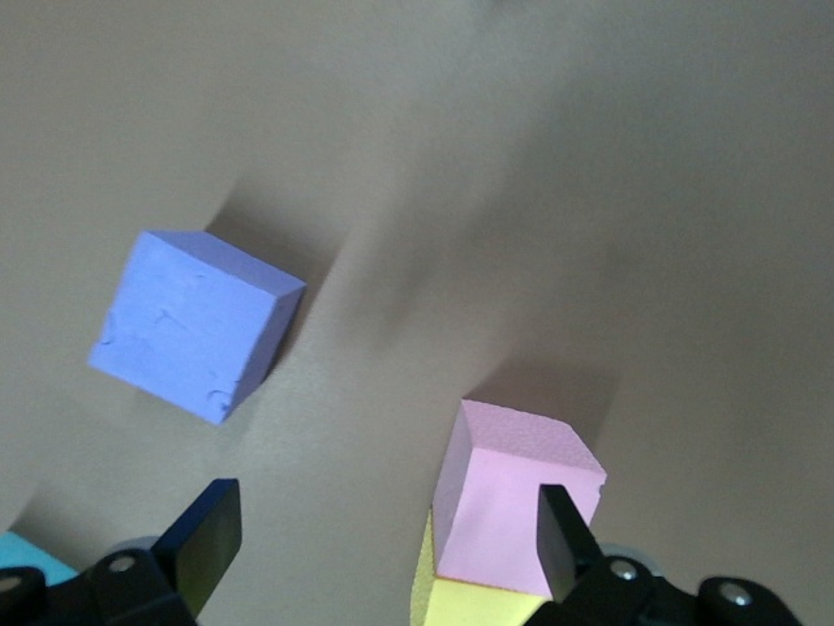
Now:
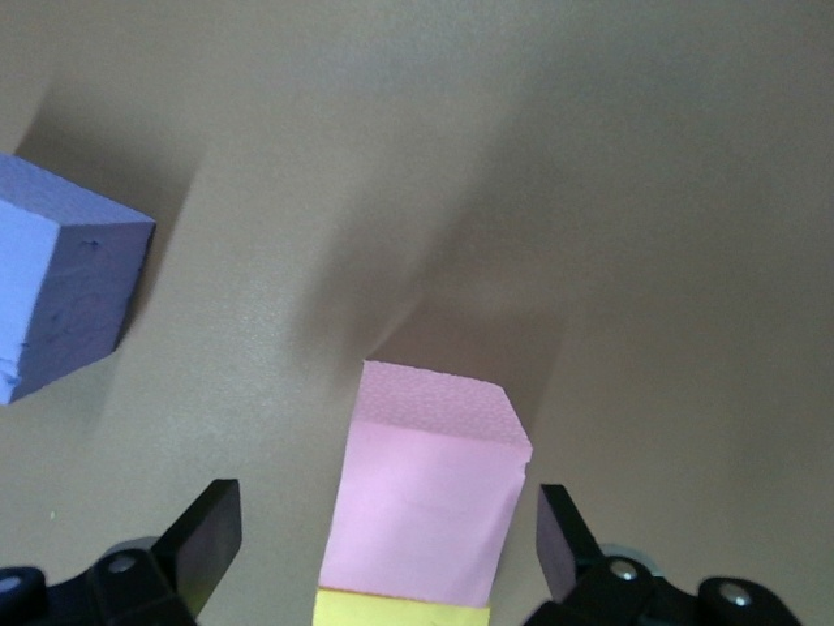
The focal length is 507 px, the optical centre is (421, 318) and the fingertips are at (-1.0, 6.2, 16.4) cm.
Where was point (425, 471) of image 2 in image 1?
[526, 489]
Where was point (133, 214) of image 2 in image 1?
[295, 280]
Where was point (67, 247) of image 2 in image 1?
[274, 311]
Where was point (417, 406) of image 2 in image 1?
[515, 438]
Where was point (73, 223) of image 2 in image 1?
[280, 294]
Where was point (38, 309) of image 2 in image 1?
[251, 356]
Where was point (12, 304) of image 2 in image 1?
[231, 350]
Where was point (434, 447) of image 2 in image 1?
[534, 471]
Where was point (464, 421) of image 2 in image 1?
[552, 451]
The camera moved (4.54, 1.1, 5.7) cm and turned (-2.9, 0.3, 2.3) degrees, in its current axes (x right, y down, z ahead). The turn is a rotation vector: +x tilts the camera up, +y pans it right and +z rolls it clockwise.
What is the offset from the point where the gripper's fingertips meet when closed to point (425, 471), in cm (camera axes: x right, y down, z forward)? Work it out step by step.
Same point in image 1: (526, 489)
Lens distortion: small
With the camera's turn undone = (526, 489) rotated by (2.9, -0.3, -2.3) degrees = (528, 457)
Shift in x = 528 - 425 = 103 px
Pixels from centre = 528 - 421 = 107 px
Depth = (focal length * move right - pixels from centre * move ahead) / shift = (507 * 4.54 - 107 * 5.7) / 103 = (2301.78 - 609.9) / 103 = 1691.88 / 103 = 16.4 cm
Right of the camera = (x - centre x) * depth / focal length = (425 - 421) * 16.4 / 507 = 0.1 cm
Down from the camera = (y - centre y) * depth / focal length = (471 - 318) * 16.4 / 507 = 4.9 cm
Offset = (right, down, depth) - fingertips = (0.1, 4.9, 16.4) - (-1.0, 6.2, 16.4) = (1.1, -1.3, 0.0) cm
Between the fingers? maybe
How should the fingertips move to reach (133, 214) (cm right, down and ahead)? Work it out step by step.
Same point in image 1: (295, 280)
Lens distortion: small
With the camera's turn undone = (295, 280) rotated by (2.9, -0.3, -2.3) degrees = (290, 259)
Shift in x = 290 - 133 = 157 px
Pixels from centre = 290 - 421 = -131 px
Depth = (focal length * move right - pixels from centre * move ahead) / shift = (507 * 4.54 - (-131) * 5.7) / 157 = (2301.78 - (-746.7)) / 157 = 3048.48 / 157 = 19.4 cm
Right of the camera = (x - centre x) * depth / focal length = (133 - 421) * 19.4 / 507 = -11.0 cm
Down from the camera = (y - centre y) * depth / focal length = (214 - 318) * 19.4 / 507 = -4.0 cm
Offset = (right, down, depth) - fingertips = (-11.0, -4.0, 19.4) - (-1.0, 6.2, 16.4) = (-10.0, -10.2, 3.0) cm
Between the fingers? no
